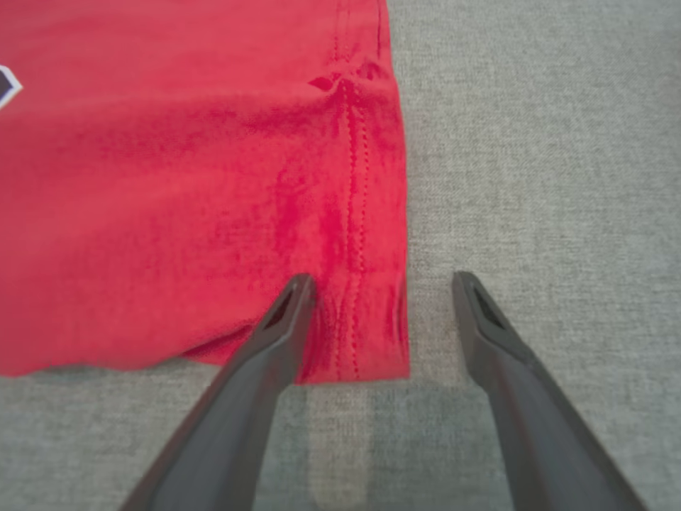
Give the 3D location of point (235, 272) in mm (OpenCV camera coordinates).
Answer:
(-31, 5, 109)

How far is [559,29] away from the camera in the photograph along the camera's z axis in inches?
5.48

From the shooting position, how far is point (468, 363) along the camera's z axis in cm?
8.6

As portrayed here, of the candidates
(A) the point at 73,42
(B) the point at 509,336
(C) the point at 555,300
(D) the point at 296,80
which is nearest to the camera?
(B) the point at 509,336

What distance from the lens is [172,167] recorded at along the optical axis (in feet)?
0.40

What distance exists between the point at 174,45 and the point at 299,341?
0.14 meters

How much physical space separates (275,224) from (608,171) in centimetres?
11.3

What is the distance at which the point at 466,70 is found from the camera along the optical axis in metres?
0.13

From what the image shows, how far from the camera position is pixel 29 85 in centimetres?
14.4

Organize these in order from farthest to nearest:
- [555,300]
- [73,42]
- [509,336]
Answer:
[73,42] → [555,300] → [509,336]

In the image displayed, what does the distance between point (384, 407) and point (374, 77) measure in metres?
0.11

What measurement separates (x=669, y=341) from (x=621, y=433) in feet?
0.10

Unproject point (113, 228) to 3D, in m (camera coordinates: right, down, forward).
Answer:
(-0.071, -0.008, 0.114)

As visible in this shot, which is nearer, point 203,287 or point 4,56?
point 203,287

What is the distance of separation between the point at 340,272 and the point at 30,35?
0.598ft

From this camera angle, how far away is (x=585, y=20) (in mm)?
140

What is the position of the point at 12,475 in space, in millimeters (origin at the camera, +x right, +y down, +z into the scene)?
(-90, 60, 97)

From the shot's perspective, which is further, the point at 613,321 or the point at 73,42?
the point at 73,42

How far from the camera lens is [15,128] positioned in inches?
4.86

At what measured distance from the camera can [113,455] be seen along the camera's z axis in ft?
0.31

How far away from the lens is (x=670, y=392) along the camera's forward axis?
0.09m

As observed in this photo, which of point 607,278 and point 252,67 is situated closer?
point 607,278

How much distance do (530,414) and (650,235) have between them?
81 millimetres
